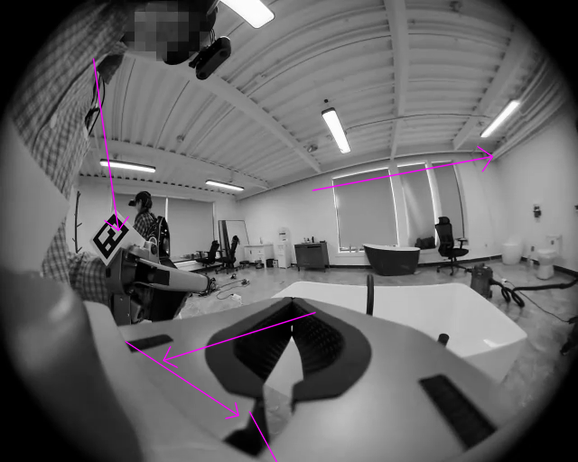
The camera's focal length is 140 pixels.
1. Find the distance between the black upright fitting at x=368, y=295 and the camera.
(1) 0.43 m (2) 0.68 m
(1)
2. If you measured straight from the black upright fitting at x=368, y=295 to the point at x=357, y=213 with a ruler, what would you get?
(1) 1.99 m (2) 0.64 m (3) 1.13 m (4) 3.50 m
(4)
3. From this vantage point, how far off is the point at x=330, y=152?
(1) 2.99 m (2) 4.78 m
(1)
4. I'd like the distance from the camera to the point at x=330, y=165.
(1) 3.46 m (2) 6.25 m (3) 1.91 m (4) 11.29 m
(1)
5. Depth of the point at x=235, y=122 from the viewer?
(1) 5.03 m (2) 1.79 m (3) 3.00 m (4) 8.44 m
(2)
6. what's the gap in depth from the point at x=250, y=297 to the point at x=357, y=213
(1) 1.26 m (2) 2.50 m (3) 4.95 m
(1)
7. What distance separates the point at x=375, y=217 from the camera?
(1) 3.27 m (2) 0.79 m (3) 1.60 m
(1)
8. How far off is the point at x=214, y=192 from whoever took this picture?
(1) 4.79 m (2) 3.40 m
(1)
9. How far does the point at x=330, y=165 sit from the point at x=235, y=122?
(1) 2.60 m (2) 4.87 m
(1)
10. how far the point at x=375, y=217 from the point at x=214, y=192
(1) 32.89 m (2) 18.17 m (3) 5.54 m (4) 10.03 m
(3)
